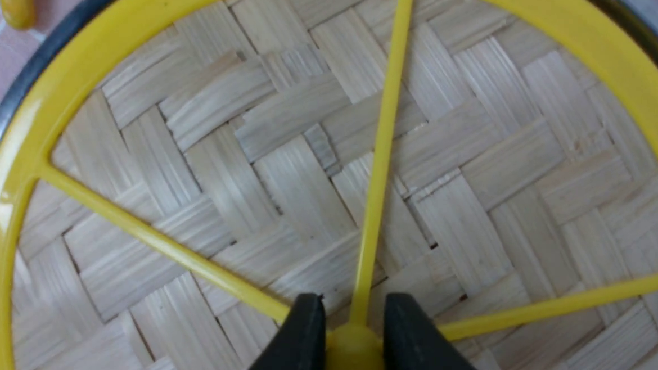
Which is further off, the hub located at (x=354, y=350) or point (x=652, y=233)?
point (x=652, y=233)

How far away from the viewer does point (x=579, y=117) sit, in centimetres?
14 centimetres

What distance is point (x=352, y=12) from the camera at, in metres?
0.15 metres

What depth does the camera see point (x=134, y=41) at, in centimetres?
15 centimetres

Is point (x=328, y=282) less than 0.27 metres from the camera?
yes

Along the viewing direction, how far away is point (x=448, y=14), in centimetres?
15 centimetres

